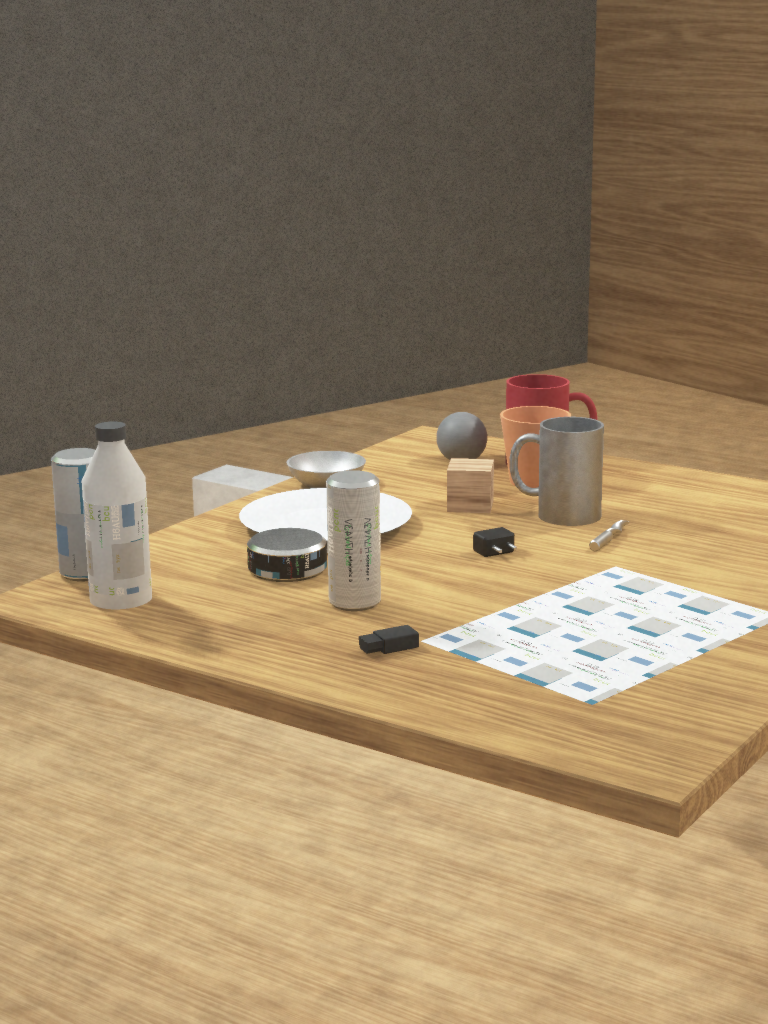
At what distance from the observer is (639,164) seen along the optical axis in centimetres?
619.4

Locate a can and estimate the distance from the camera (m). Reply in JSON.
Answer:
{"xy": [353, 540], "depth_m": 1.652}

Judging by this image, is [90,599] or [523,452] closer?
[90,599]

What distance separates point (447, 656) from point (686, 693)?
226 millimetres

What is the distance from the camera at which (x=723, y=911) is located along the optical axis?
8.959ft

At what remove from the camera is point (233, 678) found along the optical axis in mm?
1521

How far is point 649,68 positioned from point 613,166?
0.400 m

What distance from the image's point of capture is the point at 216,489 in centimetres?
385.9

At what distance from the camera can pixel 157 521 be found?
15.532ft

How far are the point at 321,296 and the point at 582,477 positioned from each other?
394.1 centimetres

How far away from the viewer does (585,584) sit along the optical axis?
174.5 cm

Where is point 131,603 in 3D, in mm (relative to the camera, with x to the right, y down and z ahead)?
(-255, 93, 1694)

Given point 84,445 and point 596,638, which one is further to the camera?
point 84,445

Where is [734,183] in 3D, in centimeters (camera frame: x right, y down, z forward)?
(122.5, -114.8, 585.0)

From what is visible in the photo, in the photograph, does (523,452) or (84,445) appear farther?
(84,445)

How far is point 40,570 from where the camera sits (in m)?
4.351

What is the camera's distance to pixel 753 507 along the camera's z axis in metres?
1.992

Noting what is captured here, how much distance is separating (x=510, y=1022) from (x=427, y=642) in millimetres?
1062
